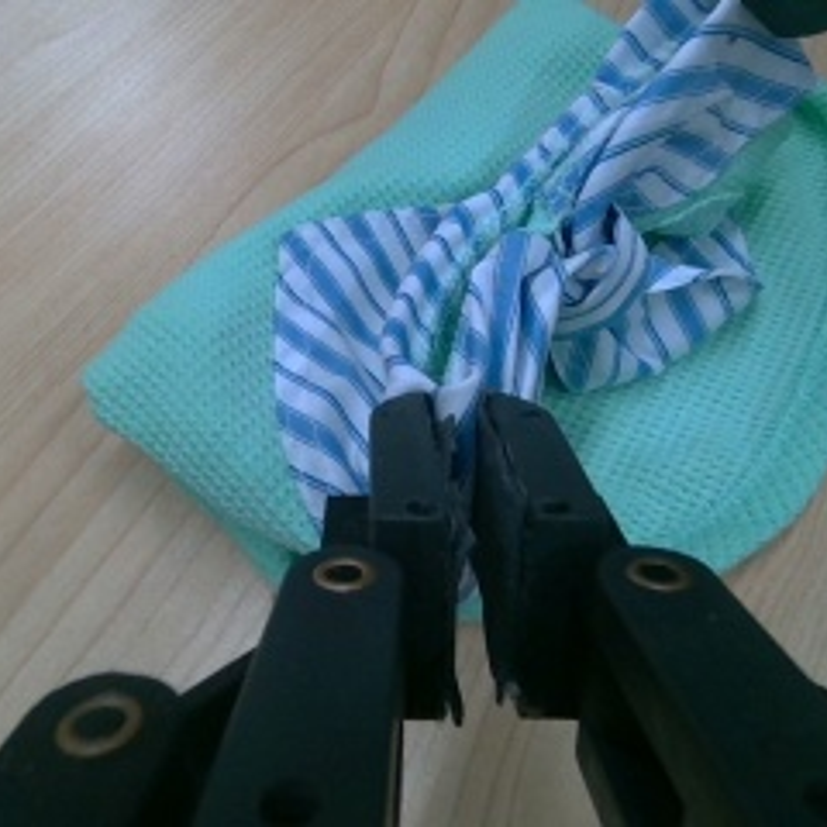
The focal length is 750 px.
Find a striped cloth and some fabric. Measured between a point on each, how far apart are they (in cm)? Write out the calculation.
Striped cloth: pixel (449, 298), depth ≈ 15.5 cm
Fabric: pixel (708, 442), depth ≈ 15.8 cm
Gap across the image ≈ 6.3 cm
Depth gap = 15.8 - 15.5 = 0.3 cm
Total distance = √(gap across the image² + depth gap²) = √(6.3² + 0.3²) = 6.3 cm
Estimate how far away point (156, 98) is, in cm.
22.1
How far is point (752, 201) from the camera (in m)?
0.18
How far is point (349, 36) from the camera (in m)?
0.23
